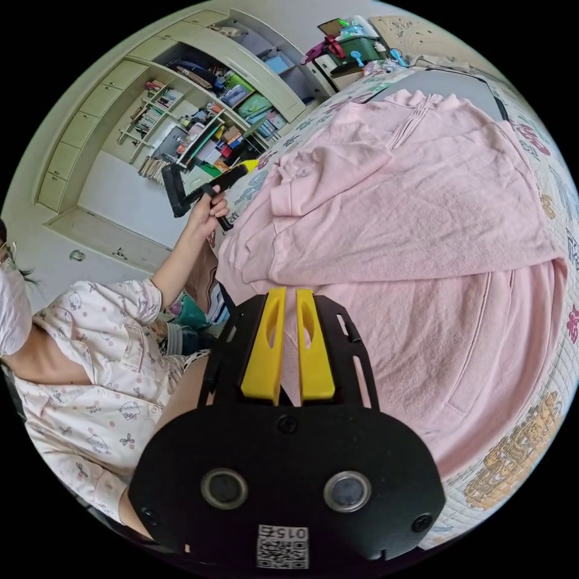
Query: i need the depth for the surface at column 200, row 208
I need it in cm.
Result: 32.9
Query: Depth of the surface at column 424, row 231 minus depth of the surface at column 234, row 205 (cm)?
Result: -49.9
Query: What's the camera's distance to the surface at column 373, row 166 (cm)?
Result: 19.6
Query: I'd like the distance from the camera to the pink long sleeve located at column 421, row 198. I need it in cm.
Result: 14.5
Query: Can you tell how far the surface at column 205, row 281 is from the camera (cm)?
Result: 82.0
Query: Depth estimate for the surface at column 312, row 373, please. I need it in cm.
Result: 6.7
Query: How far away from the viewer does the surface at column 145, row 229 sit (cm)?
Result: 229.4
